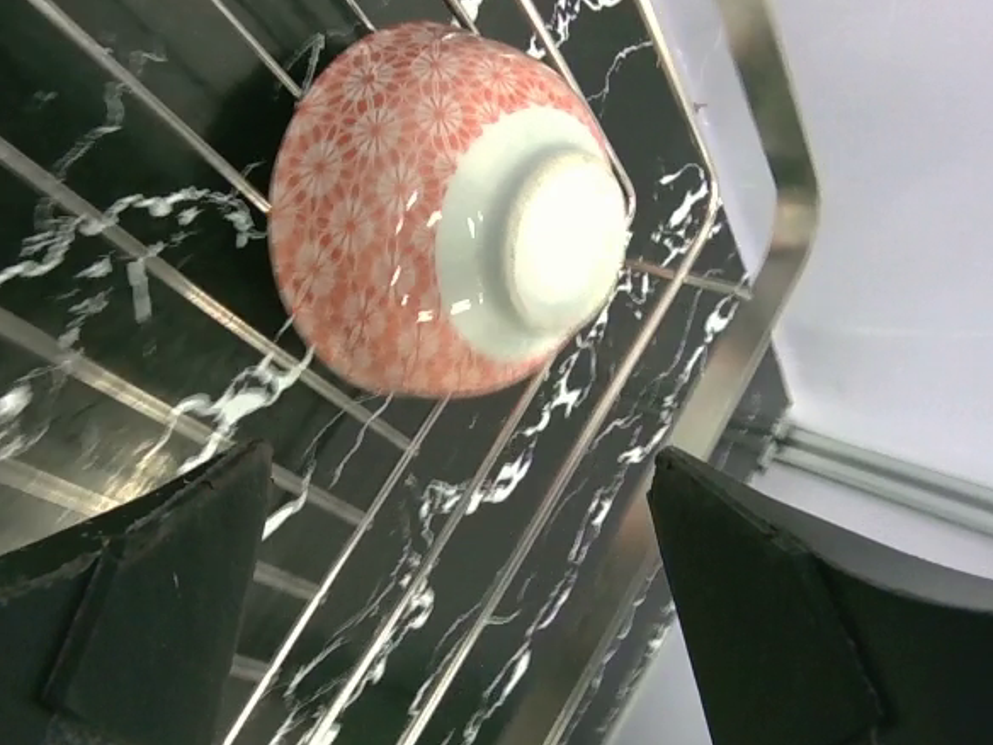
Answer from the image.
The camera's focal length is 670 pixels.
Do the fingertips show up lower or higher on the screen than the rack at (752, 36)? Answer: Lower
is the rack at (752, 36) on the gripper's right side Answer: Yes
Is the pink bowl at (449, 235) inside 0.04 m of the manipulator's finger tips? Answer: No
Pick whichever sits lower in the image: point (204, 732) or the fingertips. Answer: Point (204, 732)
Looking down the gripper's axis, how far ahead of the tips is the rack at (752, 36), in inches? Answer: 3.6 in
